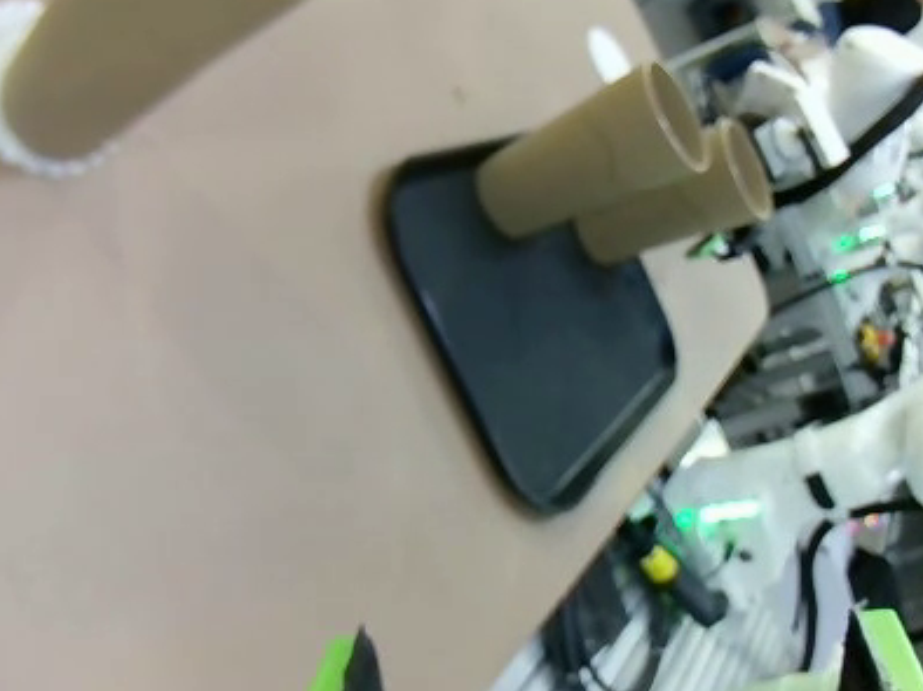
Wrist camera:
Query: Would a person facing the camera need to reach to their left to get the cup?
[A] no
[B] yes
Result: B
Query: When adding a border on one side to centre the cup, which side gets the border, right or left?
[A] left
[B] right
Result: B
